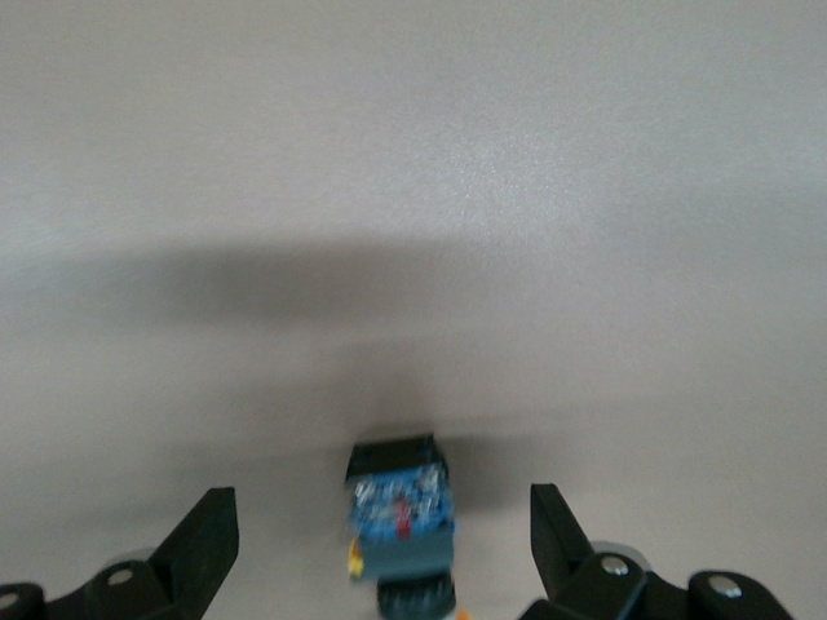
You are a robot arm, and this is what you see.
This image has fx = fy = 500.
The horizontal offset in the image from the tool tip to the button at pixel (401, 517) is 0.2 inches right.
